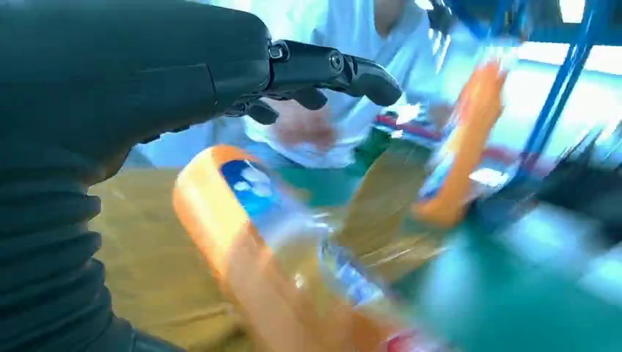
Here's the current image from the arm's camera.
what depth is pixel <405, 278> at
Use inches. About 14.2 inches.
